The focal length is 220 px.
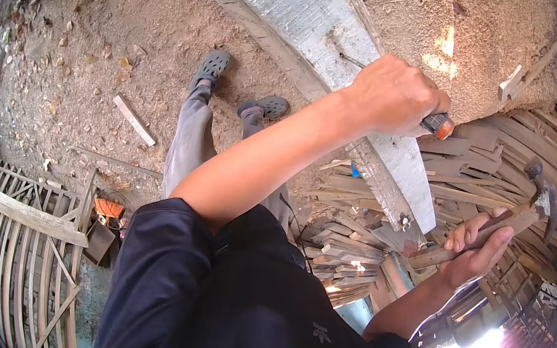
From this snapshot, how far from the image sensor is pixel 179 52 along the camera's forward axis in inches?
32.81

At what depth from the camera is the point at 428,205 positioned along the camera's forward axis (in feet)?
2.295

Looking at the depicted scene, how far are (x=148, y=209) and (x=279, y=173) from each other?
155 mm

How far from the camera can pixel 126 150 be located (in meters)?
1.118

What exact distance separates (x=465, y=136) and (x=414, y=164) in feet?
3.859

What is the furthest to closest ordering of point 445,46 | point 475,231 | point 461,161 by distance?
point 461,161 > point 445,46 > point 475,231

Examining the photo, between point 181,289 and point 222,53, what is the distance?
997 millimetres

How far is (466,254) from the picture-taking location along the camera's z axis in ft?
0.572

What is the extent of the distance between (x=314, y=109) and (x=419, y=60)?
1.555ft

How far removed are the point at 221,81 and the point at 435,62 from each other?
97.6 centimetres

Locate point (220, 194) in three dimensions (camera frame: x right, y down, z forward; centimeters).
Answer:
(-6.1, 2.1, 21.8)

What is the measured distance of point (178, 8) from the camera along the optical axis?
66.2 centimetres

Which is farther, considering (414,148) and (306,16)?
(414,148)

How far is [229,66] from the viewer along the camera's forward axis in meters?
0.979

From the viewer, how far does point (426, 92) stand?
0.158 m

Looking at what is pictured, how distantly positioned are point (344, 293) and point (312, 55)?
13.072ft

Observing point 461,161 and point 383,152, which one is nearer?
point 383,152

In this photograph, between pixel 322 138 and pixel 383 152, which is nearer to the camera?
pixel 322 138

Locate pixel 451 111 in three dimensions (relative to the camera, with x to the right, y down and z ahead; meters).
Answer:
(0.670, -0.241, 0.611)

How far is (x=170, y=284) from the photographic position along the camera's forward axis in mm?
154

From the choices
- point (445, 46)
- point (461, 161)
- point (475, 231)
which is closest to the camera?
point (475, 231)

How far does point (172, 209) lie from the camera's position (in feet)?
0.669

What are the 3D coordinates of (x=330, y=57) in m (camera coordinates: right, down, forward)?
(0.069, -0.155, 0.251)
